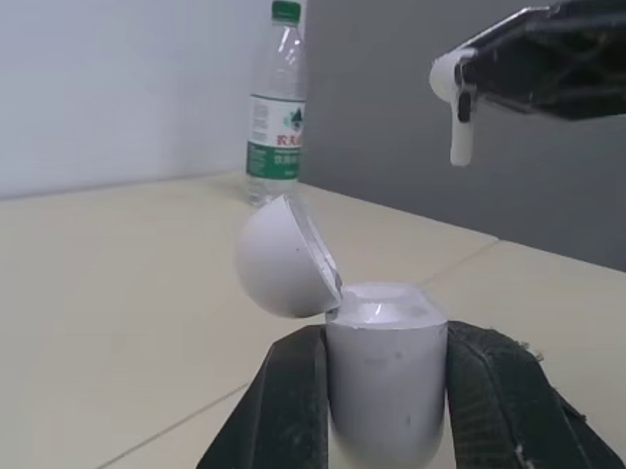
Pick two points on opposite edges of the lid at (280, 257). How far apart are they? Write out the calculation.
True size ≈ 1.9 cm
Edge pixels: (258, 212), (309, 315)
Apparent size = √((309 − 258)² + (315 − 212)²) = 115 px
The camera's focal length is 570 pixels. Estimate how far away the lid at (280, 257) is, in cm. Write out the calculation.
Distance = focal length × true size ÷ apparent size = 570 × 1.9 ÷ 115 = 9.4 cm
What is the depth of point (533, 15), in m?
0.121
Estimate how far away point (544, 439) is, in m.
0.064
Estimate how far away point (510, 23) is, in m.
0.124
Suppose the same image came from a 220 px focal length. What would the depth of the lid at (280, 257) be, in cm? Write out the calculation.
Distance = focal length × true size ÷ apparent size = 220 × 1.9 ÷ 115 = 3.6 cm
